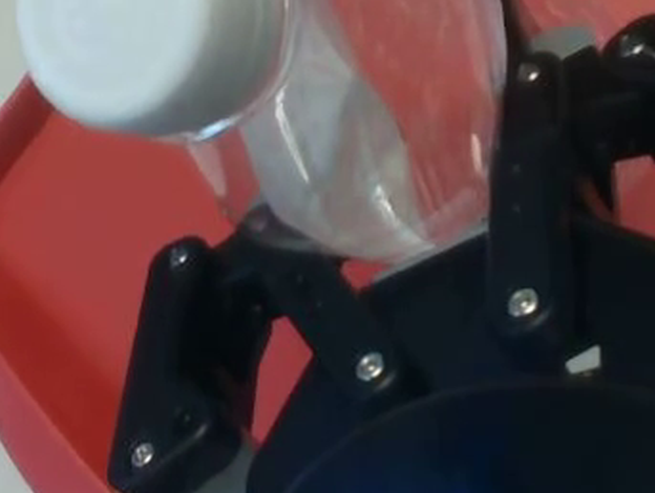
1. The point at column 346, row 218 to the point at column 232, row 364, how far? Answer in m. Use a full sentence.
The straight-line distance between the point at column 346, row 218 and the point at column 232, row 364 is 0.038 m.
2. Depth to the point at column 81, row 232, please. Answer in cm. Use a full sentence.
Along the camera's viewing axis, the point at column 81, row 232 is 42.1 cm out.
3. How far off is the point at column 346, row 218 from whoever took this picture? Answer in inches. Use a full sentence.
Looking through the camera, the point at column 346, row 218 is about 6.8 in away.
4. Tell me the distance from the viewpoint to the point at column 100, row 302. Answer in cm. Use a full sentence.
Looking through the camera, the point at column 100, row 302 is about 41.7 cm away.
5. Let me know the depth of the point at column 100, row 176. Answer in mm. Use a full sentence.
From the lens, the point at column 100, row 176 is about 419 mm away.
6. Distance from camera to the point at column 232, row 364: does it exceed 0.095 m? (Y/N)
Y
